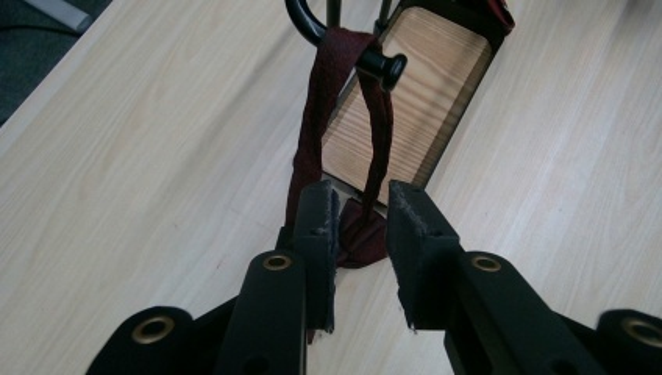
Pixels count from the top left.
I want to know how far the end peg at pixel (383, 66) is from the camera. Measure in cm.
approximately 11.3 centimetres
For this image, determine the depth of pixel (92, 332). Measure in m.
approximately 0.275 metres
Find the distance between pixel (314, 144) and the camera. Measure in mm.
approximately 133 millimetres
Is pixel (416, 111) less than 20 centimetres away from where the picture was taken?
nope
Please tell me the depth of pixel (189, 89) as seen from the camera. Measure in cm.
approximately 32.7 centimetres
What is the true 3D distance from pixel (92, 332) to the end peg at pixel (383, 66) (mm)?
approximately 311 millimetres
